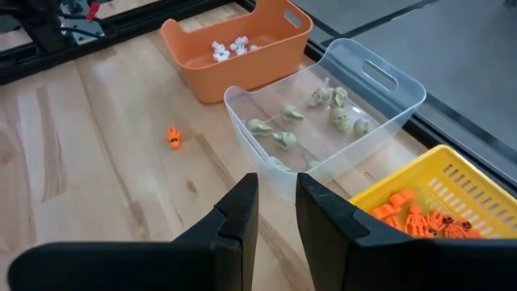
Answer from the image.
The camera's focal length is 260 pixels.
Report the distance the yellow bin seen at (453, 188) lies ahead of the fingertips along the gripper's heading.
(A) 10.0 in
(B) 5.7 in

B

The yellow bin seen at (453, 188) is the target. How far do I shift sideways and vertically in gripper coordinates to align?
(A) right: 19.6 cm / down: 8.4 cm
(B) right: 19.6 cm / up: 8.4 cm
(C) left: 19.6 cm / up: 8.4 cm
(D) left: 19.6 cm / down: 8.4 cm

A

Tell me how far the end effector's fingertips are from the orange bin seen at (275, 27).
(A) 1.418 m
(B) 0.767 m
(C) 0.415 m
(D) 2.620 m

C

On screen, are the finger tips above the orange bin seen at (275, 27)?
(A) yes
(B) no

B

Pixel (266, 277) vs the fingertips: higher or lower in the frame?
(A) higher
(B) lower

B

